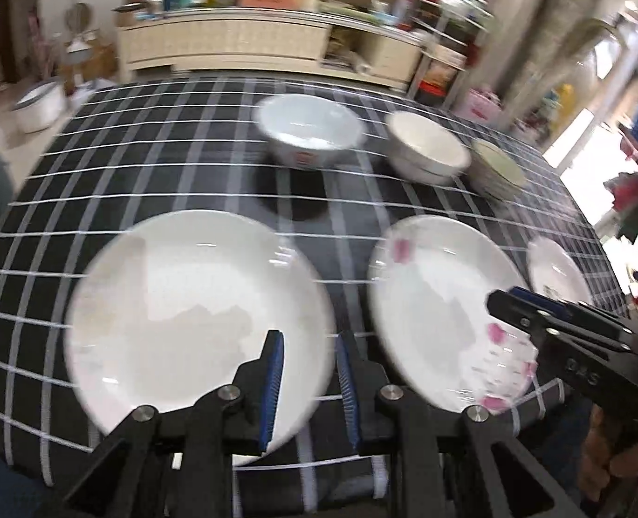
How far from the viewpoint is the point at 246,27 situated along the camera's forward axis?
108.0 cm

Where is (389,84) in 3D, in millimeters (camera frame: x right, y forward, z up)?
(462, 1543, 1118)

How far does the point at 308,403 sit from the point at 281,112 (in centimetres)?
28.9

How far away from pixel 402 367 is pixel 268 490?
12.1cm

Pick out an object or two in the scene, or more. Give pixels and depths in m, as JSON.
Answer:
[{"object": "checked tablecloth", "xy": [193, 174], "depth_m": 0.267}, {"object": "plain white plate", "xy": [193, 318], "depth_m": 0.185}]

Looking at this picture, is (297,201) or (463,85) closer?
(297,201)

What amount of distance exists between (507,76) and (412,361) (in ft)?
7.302

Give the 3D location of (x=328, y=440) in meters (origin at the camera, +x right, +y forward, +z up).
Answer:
(0.007, 0.165, -0.122)

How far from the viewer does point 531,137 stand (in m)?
1.905

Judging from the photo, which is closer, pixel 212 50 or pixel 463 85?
pixel 212 50

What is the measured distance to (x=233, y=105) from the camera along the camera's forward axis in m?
0.355

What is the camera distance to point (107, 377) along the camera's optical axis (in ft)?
0.446

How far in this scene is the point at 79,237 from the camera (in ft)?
0.646

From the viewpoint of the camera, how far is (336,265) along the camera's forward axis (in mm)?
245

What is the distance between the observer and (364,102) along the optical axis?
0.442 m

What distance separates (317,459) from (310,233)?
186 mm

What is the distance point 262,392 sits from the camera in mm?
78

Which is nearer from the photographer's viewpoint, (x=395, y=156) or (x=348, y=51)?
(x=395, y=156)
